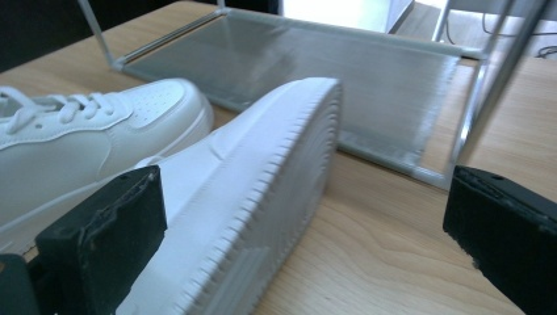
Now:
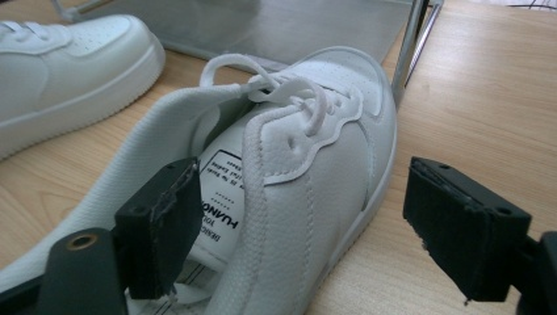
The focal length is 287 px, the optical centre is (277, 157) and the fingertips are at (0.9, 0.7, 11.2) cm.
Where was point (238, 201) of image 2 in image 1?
out of view
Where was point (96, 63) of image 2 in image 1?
[153, 133]
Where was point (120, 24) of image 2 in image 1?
[175, 90]
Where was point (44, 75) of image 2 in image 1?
[106, 149]
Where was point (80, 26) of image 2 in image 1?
[138, 93]
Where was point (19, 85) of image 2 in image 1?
[84, 160]
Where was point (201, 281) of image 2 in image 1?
out of view
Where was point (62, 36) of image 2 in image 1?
[125, 108]
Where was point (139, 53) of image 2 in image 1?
[192, 118]
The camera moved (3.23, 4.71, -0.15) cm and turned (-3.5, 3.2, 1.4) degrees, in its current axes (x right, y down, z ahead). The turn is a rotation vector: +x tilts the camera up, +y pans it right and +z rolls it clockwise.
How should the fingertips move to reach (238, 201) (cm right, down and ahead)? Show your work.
Same point in image 1: out of view, so can't triangulate
Estimated depth ≈ 11.9 cm
Right of the camera = (x - centre x) · depth / focal length = (238 - 277) · 11.9 / 287 = -1.6 cm
Down from the camera = (y - centre y) · depth / focal length = (201 - 157) · 11.9 / 287 = 1.8 cm
From the fingertips = (right, down, depth) - fingertips = (-1.6, 1.8, 11.9) - (0.9, 0.7, 11.2) = (-2.5, 1.1, 0.7) cm
Between the fingers? maybe
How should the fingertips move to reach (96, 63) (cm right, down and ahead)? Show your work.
Same point in image 1: (153, 133)
Lens distortion: small
Corrected for the turn = (153, 133) rotated by (3.5, -3.2, -1.4) degrees = (132, 118)
Shift in y = 118 - 63 = 55 px
Pixels from centre = 118 - 157 = -39 px
Depth = (focal length · move down - pixels from centre · move ahead) / shift = (287 · 4.71 - (-39) · (-0.15)) / 55 = (1351.77 - 5.85) / 55 = 1345.92 / 55 = 24.5 cm
Right of the camera ≈ -15.7 cm
Down from the camera ≈ -8.1 cm
From the fingertips = (right, down, depth) - fingertips = (-15.7, -8.1, 24.5) - (0.9, 0.7, 11.2) = (-16.6, -8.8, 13.3) cm
Between the fingers? no
